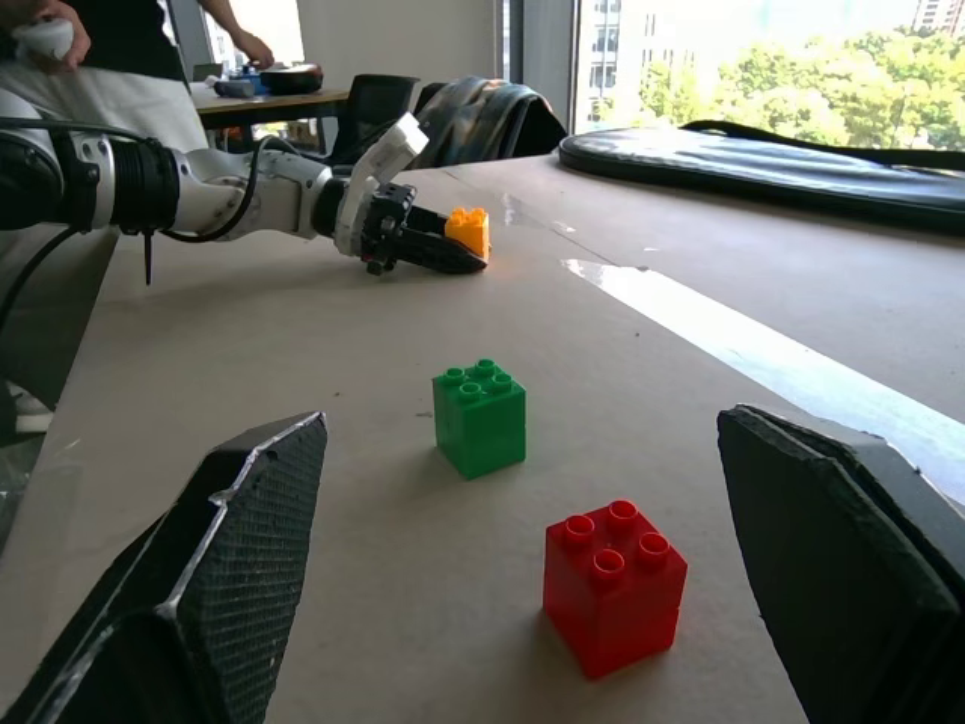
Query: To reach where the red cube at pixel (614, 573) sits, must the green cube at pixel (480, 403) move closer to the camera or farther from the camera?
Result: closer
Query: Which vertical direction in the image is the red cube at pixel (614, 573) from the green cube at pixel (480, 403)? Answer up or down.
Result: down
Query: In the robot's view, is the green cube at pixel (480, 403) wider than 0.06m? Return a boolean.
Result: false
